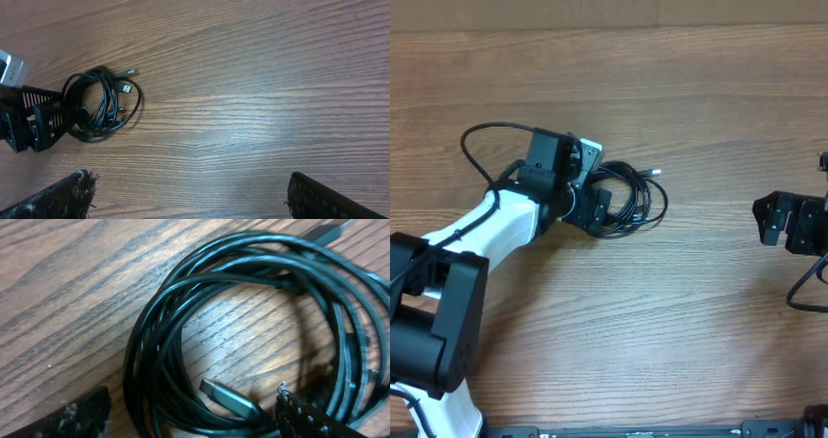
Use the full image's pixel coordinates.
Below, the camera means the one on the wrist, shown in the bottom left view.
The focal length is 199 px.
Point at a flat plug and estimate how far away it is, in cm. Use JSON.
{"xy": [228, 399], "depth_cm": 11.0}
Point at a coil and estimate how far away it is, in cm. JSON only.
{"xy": [244, 328], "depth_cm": 11.6}
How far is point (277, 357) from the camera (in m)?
0.117
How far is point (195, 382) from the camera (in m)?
0.110
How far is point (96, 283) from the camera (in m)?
0.108
